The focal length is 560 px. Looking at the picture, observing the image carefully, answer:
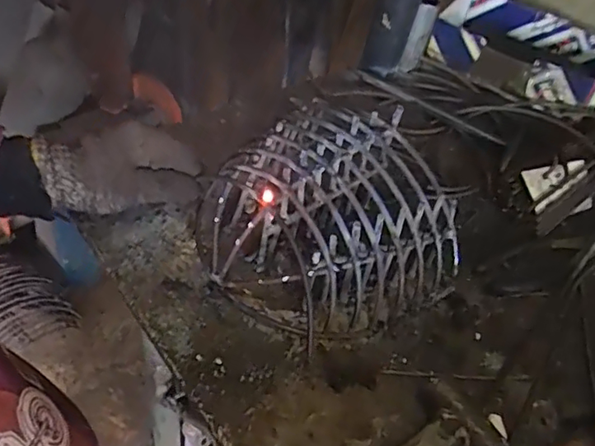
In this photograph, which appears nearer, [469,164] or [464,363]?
[464,363]

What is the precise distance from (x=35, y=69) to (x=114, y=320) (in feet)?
2.104

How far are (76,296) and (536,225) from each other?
1.161 meters

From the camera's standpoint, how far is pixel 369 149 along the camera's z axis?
48.0 cm

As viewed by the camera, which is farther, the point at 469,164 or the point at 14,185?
the point at 469,164

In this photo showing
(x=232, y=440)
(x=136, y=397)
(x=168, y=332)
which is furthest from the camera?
(x=136, y=397)

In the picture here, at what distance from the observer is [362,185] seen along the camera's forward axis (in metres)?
0.477

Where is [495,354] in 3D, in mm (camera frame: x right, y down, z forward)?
(175, 116, 496)

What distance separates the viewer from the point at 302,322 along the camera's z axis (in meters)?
0.486

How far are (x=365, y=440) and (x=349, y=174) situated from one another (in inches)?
8.40

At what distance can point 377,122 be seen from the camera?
496 millimetres

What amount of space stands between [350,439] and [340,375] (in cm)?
5.4

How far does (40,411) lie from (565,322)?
0.440 metres

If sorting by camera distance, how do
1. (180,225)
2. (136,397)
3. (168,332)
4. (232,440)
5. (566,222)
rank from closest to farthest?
(232,440), (168,332), (180,225), (566,222), (136,397)

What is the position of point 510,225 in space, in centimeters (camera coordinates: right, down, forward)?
(22.3, 0.3, 58.6)

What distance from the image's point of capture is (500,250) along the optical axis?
1.842 ft

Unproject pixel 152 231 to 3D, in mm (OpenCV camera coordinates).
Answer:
(-136, 8, 523)

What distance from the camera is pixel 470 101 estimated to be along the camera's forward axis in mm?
706

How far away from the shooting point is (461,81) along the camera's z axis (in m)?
0.740

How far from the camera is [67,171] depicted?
0.472 m

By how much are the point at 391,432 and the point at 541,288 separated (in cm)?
21.5

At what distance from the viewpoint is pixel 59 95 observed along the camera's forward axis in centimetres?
123.2
